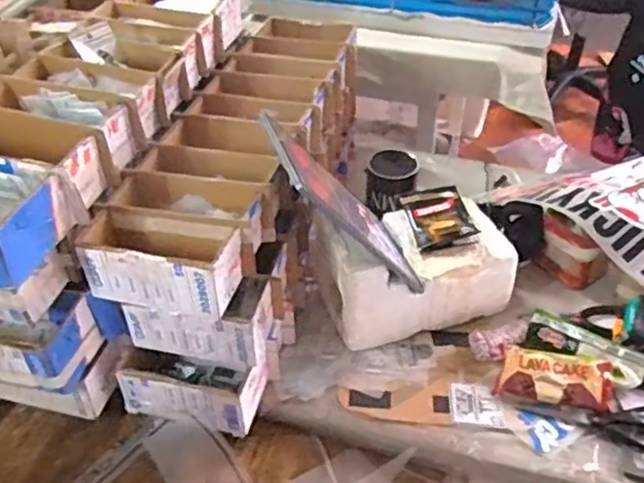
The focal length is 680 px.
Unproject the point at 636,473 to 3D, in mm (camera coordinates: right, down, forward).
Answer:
(349, 257, 750)

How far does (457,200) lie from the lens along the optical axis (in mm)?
915

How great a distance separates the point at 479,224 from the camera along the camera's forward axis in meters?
0.899

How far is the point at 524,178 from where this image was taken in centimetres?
117.5

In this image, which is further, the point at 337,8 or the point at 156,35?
the point at 337,8

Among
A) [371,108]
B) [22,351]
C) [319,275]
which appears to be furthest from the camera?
[371,108]

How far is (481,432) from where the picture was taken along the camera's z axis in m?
0.795

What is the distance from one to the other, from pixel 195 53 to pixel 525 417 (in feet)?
2.106

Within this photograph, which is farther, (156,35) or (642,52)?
(642,52)

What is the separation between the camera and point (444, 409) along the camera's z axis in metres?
0.821

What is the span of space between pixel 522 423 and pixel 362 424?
0.190 meters

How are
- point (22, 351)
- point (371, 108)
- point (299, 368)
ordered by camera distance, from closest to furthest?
point (22, 351), point (299, 368), point (371, 108)

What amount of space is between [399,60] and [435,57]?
69 mm

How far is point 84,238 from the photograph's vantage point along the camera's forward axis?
0.691 m

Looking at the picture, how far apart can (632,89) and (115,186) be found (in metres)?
1.132

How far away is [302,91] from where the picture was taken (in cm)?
101.1

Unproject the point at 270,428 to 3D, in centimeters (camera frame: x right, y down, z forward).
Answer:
(-6.3, 22.8, 82.6)

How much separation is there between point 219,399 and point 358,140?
4.453 feet

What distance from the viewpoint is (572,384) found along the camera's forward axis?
81.8 centimetres

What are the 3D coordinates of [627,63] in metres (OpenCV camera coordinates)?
(0.647, -0.377, 1.431)

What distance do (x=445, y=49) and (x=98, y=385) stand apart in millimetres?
855

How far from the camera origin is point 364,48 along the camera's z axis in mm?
1271

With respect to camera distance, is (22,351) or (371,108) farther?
(371,108)
